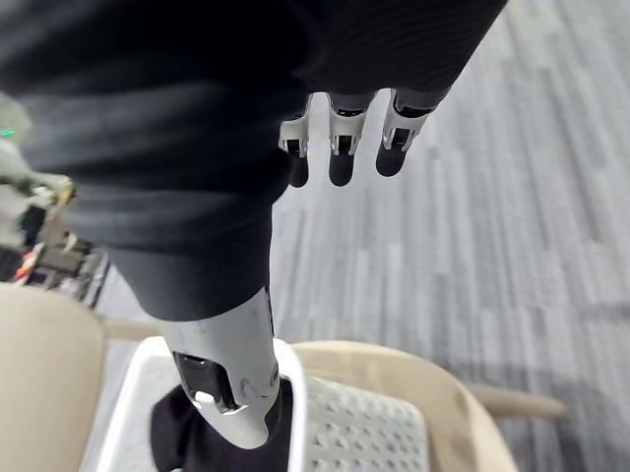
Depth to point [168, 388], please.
About 11 inches from the camera.
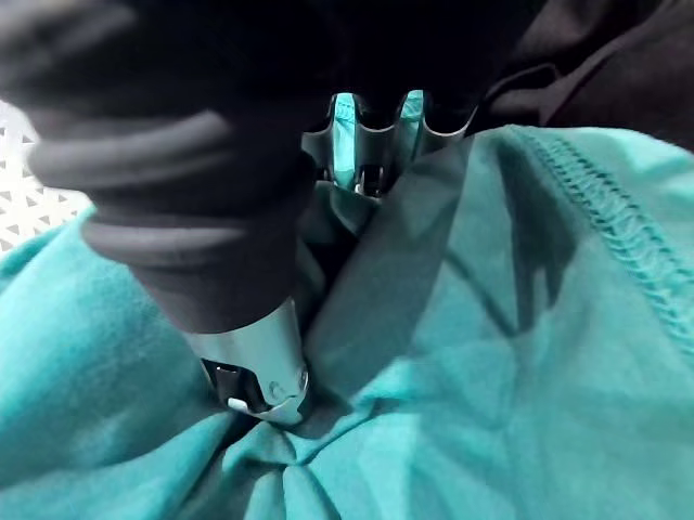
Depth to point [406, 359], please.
About 4 inches from the camera.
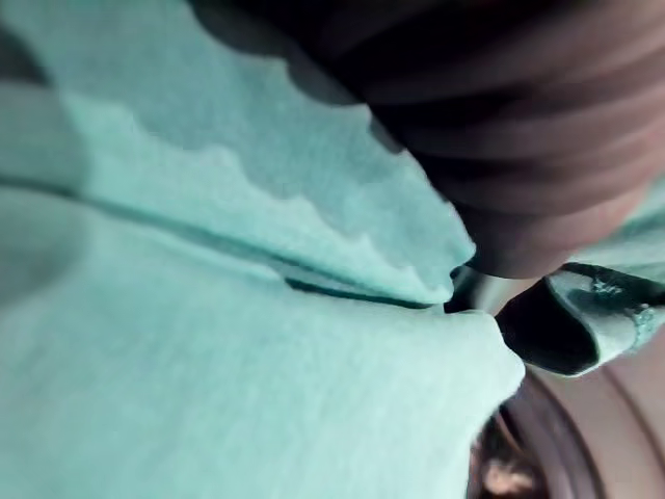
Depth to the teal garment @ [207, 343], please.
About 2 inches from the camera.
